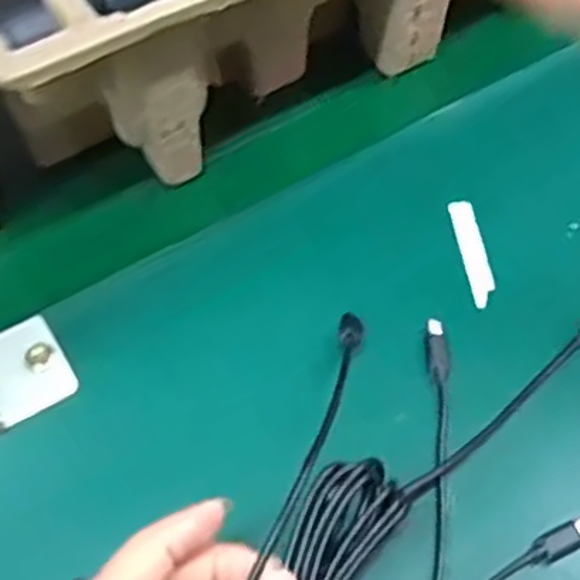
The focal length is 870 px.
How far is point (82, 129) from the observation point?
1.350ft

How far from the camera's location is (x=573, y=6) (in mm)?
273

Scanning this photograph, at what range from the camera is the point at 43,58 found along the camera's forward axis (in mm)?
317

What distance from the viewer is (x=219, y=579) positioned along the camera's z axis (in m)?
0.27

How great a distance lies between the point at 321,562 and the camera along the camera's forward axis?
272 mm

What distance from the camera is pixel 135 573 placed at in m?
0.24

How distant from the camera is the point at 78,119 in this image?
40.4cm

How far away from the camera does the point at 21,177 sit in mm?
424
